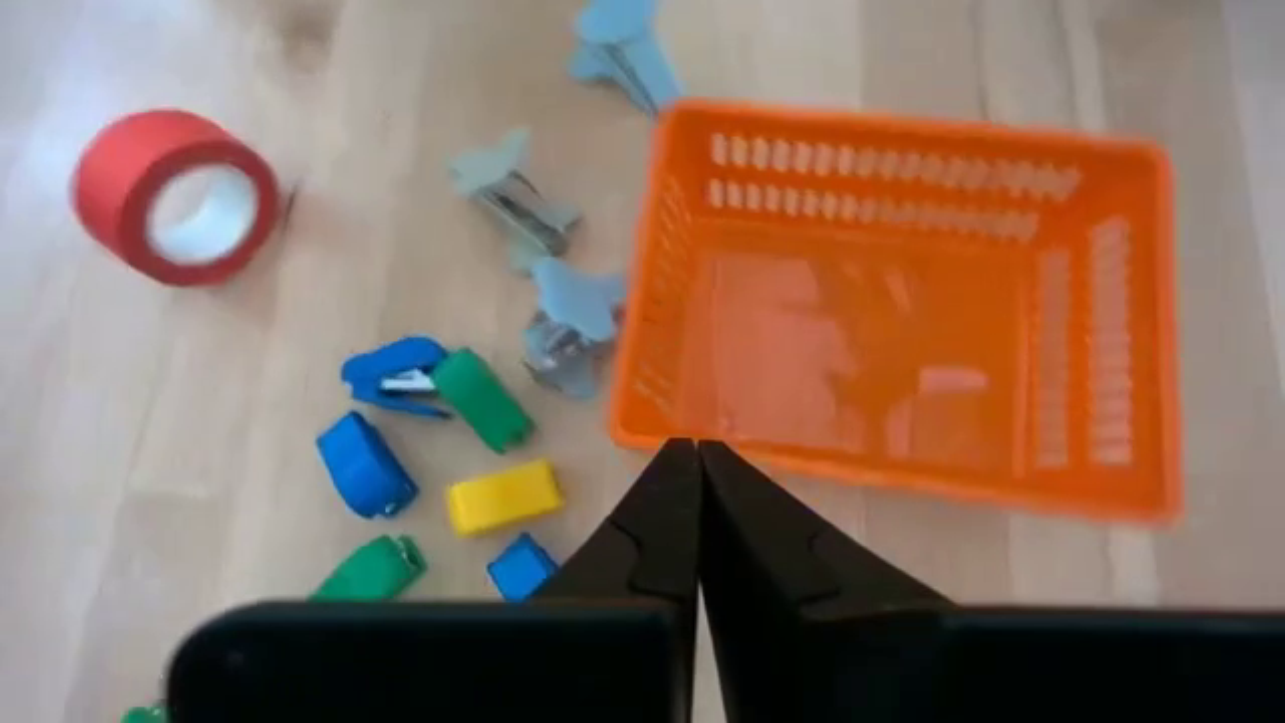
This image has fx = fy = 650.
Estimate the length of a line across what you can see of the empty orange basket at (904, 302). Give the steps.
Physical size ≈ 15.1 cm
Edges: (634, 264), (1175, 338)
Size in pixels = √((1175 − 634)² + (338 − 264)²) = 546 px
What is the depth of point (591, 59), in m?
0.277
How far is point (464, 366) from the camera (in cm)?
22.7
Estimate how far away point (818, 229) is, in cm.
24.8
